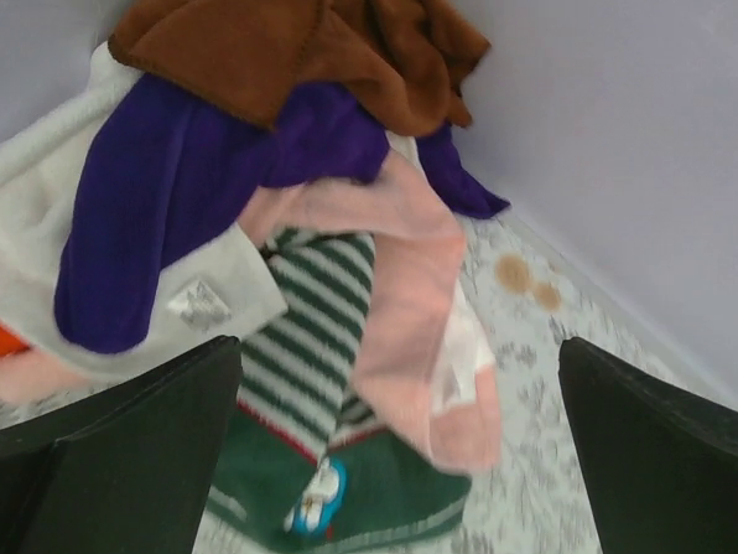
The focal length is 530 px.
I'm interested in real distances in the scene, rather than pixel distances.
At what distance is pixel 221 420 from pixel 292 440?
18.8 cm

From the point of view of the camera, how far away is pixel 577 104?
1.324ft

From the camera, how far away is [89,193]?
267 millimetres

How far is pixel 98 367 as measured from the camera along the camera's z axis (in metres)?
0.29

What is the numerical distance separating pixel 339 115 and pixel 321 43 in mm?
44

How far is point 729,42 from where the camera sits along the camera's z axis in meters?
0.31

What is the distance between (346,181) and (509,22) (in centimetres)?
17.7

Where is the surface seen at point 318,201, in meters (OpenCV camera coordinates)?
(-0.032, -0.049, 0.348)

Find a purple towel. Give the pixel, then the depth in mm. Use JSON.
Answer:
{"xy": [166, 189], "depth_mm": 272}

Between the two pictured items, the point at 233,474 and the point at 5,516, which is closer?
the point at 5,516

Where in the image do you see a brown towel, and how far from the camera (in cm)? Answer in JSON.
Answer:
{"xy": [303, 41], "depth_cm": 32.6}

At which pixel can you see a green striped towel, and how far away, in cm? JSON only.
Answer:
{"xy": [307, 337], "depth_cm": 33.1}

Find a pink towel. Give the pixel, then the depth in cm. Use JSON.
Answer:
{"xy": [414, 289], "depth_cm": 41.1}

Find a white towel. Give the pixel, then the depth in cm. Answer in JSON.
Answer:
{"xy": [6, 215], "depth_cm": 28.1}

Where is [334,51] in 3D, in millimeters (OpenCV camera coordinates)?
(-21, -141, 335)

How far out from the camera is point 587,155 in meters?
0.43

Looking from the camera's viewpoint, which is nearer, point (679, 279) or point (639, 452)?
point (639, 452)

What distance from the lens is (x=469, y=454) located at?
1.314ft

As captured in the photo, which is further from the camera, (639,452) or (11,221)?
(11,221)

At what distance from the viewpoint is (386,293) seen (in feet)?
1.32

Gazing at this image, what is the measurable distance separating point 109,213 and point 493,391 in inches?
12.03

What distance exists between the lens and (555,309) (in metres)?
0.50
